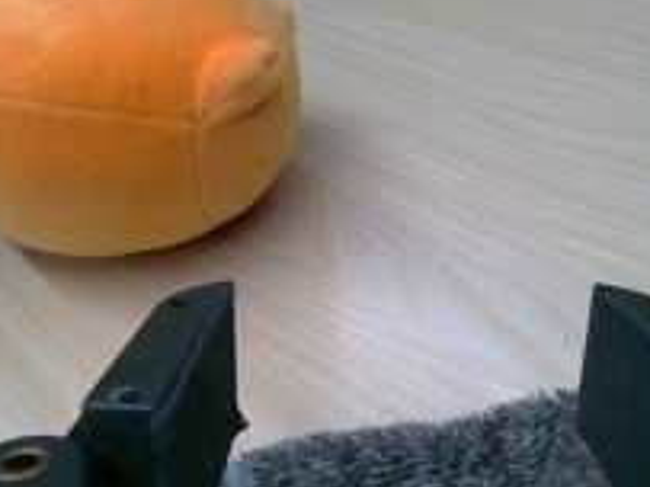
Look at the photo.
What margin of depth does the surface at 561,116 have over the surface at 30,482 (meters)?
Approximately 0.236 m
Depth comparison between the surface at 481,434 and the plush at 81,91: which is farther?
The plush at 81,91
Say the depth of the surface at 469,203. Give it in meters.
Approximately 0.265 m
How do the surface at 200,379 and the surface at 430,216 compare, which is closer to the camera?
The surface at 200,379
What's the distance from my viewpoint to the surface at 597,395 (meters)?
Approximately 0.096 m
